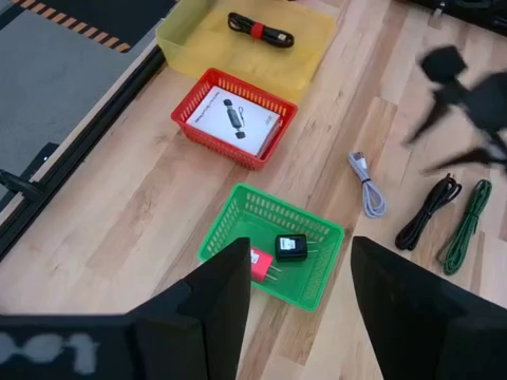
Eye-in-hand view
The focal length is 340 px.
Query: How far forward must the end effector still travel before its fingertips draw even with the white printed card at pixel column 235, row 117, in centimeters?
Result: About 42.2 centimeters.
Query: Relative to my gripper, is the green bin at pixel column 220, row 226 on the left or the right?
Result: Left.
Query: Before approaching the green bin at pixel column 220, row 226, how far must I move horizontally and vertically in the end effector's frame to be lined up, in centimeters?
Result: Left: 7.9 centimeters / down: 13.1 centimeters.
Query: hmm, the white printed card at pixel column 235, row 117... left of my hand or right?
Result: Left.
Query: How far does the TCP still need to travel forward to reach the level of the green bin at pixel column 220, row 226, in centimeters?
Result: About 29.6 centimeters.
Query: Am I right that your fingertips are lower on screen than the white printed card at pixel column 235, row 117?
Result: Yes.
